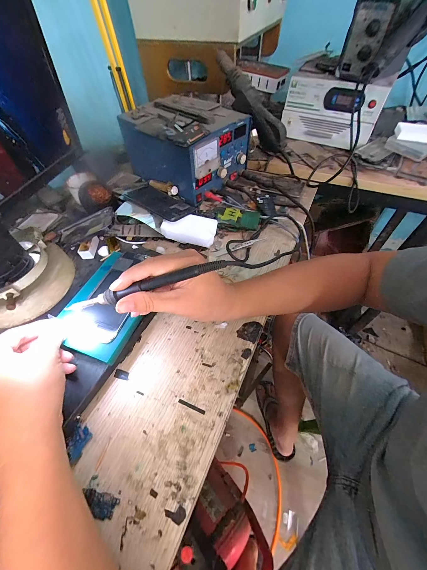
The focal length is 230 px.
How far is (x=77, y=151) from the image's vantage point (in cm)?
52.3

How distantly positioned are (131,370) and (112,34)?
0.72 m

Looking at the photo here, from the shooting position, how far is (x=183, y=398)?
0.30 m

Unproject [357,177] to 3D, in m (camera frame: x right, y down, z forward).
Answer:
(0.366, -0.273, 0.587)

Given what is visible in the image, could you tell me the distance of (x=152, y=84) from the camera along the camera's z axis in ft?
2.24

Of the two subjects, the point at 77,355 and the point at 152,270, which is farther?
the point at 77,355

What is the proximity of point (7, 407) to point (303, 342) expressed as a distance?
1.895 feet

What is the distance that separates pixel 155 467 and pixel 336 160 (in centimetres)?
74.0

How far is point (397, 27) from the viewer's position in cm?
43.7

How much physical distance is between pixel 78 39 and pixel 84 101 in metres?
0.12

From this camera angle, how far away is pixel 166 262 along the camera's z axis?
26.3cm

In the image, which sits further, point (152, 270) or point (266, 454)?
point (266, 454)

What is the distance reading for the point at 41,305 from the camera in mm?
211

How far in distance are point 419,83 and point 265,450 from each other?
130.6cm

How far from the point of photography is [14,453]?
0.596 feet

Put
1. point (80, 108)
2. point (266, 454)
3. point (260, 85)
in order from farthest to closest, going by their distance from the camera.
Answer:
point (266, 454) > point (260, 85) > point (80, 108)

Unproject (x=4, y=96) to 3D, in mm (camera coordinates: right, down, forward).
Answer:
(-328, -296, 364)

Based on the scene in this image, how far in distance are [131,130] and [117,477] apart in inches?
22.45

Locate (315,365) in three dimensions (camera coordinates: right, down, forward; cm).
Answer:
(25.0, 19.8, 56.7)

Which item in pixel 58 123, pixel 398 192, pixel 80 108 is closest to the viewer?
pixel 58 123

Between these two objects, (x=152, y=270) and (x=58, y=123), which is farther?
(x=58, y=123)

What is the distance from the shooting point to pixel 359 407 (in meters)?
0.46

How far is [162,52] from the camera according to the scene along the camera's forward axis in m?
0.58
